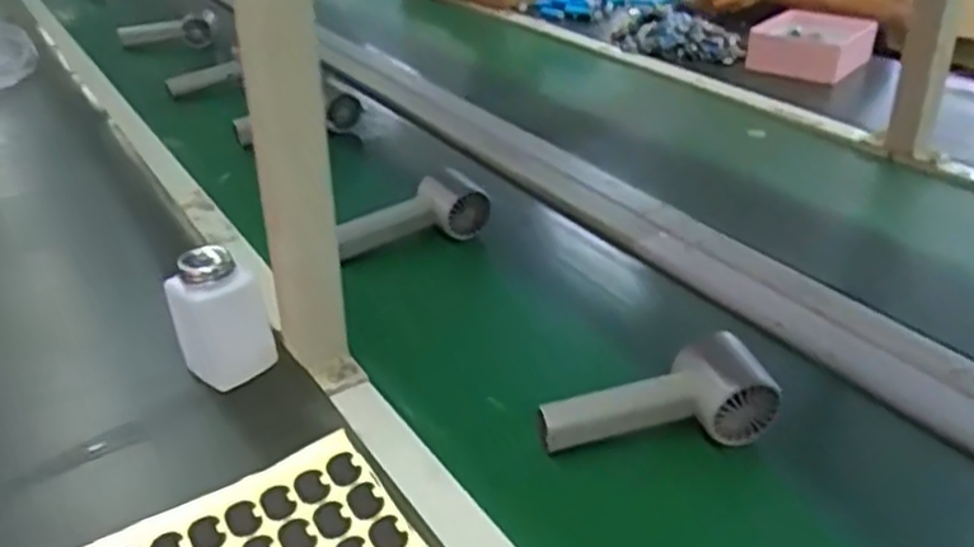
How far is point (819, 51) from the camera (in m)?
1.254
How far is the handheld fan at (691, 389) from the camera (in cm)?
56.4
